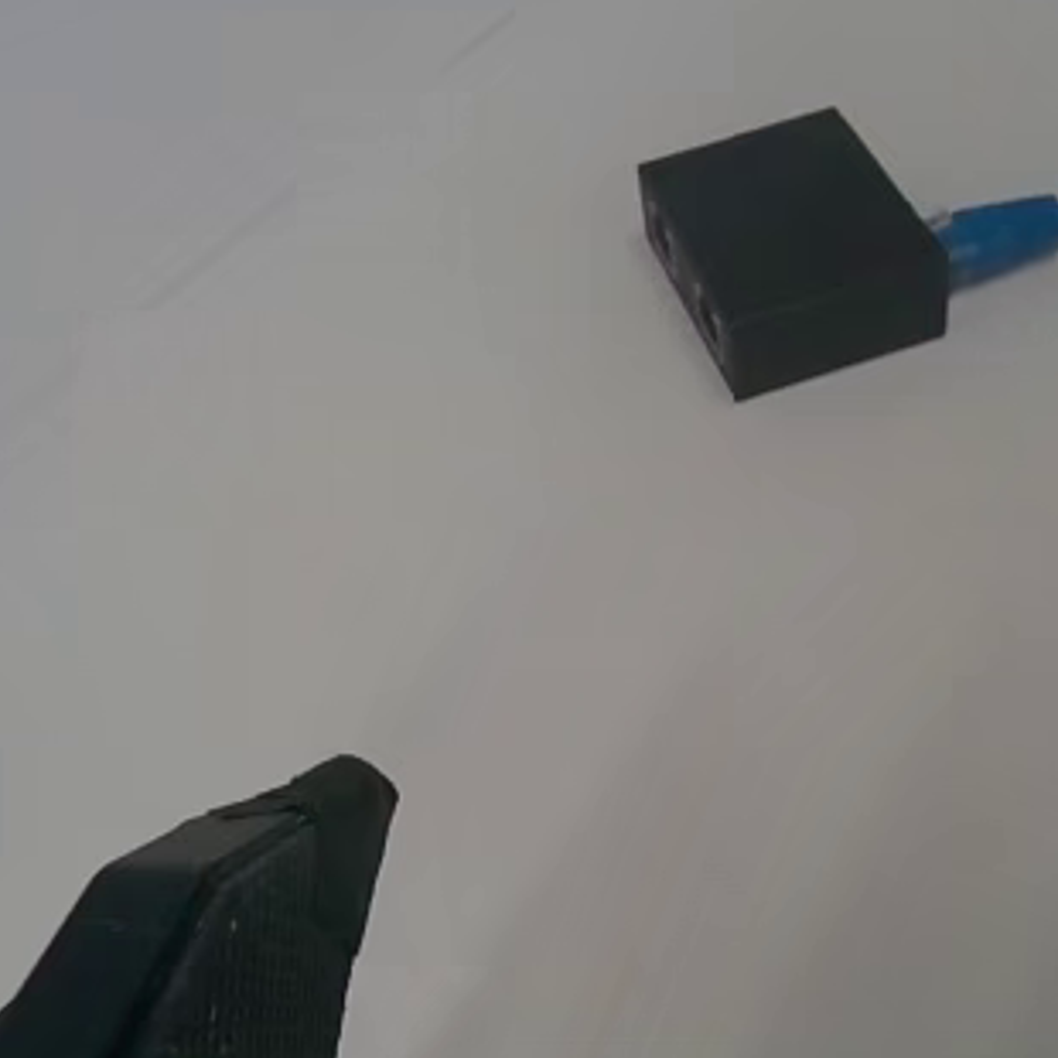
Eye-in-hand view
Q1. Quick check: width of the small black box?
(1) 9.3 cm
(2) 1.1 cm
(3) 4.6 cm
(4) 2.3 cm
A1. 3

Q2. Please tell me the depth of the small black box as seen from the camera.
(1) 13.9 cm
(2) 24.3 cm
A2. 2

